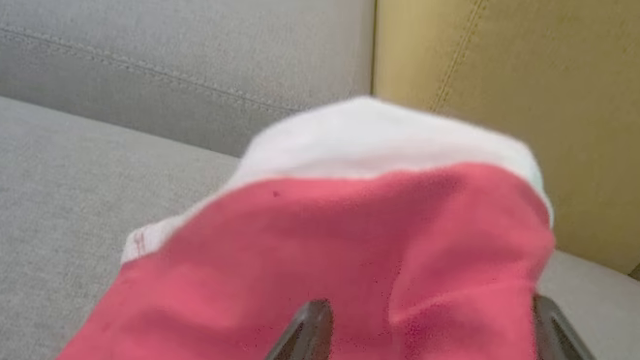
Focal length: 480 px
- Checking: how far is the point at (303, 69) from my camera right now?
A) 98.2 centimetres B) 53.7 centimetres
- B)
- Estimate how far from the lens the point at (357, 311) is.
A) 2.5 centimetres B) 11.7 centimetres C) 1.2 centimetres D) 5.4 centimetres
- B)
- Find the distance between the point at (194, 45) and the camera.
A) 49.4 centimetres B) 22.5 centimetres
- A)
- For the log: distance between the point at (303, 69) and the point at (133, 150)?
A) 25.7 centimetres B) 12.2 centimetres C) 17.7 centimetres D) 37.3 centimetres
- A)
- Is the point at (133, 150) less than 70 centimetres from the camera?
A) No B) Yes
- B)
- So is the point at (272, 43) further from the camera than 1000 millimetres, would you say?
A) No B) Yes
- A)
